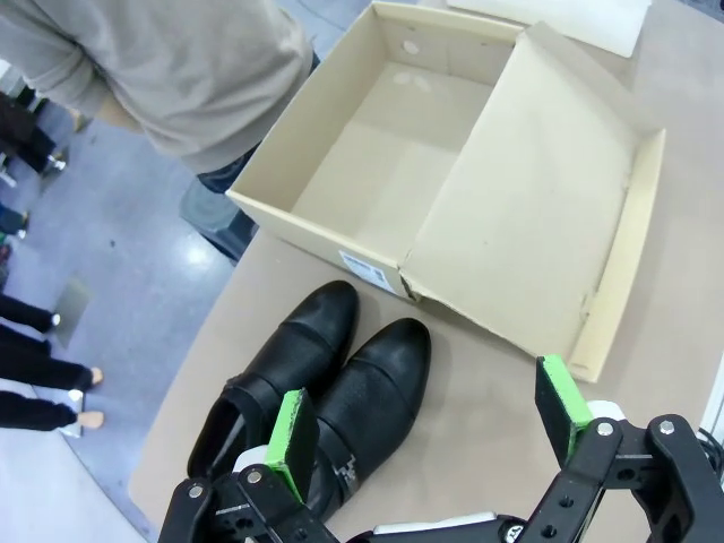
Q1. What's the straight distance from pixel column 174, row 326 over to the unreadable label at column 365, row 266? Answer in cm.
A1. 151.7 cm.

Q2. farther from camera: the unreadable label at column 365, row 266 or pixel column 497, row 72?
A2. Pixel column 497, row 72.

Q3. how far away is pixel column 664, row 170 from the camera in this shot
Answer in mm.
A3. 419 mm.

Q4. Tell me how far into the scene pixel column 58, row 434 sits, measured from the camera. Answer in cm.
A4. 164.0 cm.

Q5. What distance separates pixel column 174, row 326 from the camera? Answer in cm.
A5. 163.8 cm.

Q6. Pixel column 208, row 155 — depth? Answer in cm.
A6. 67.2 cm.

